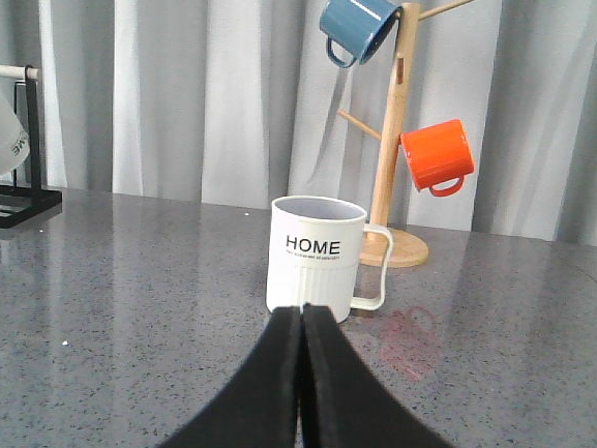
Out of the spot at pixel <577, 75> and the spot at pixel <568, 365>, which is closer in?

the spot at pixel <568, 365>

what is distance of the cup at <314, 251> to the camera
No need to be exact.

41 centimetres

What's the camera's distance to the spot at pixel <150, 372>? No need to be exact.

35 centimetres

